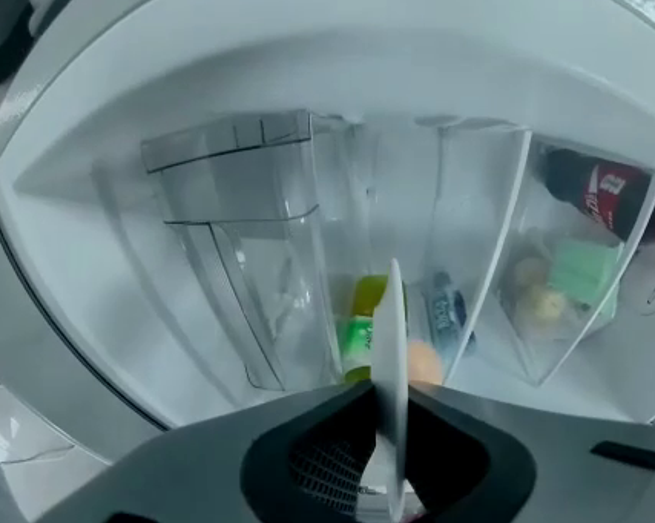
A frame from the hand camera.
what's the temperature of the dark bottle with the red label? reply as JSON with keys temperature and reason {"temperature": null, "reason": "can't tell from a photo"}
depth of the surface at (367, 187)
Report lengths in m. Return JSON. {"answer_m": 0.441}
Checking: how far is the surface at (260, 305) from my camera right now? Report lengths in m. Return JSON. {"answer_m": 0.238}
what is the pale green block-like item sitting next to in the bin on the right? It's next to some pale yellowish round items.
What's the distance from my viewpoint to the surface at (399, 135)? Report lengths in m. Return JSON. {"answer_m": 0.373}
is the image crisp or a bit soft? a bit soft
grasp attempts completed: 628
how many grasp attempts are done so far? 628 grasp attempts
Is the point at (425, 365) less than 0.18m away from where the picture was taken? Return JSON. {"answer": true}
